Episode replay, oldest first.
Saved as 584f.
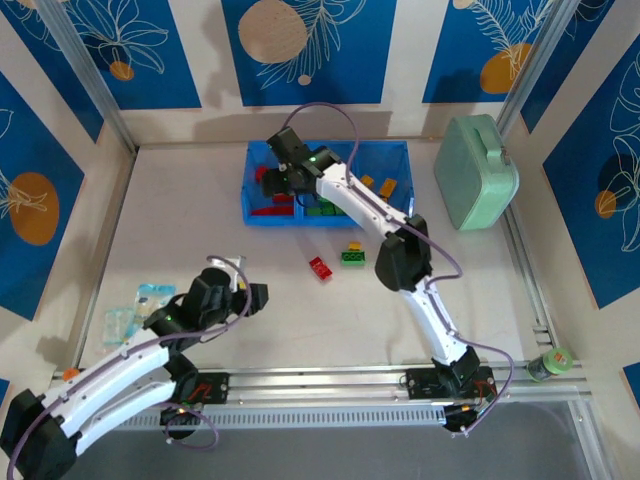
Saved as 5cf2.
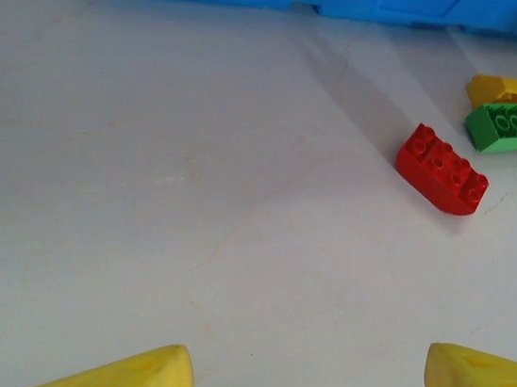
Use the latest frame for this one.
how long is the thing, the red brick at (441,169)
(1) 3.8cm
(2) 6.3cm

2

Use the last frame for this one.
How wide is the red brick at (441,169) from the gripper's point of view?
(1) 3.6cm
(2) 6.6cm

1

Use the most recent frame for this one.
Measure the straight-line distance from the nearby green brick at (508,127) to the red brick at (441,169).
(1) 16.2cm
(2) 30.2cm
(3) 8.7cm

3

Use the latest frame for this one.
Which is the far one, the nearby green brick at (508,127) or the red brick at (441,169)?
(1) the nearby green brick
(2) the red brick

1

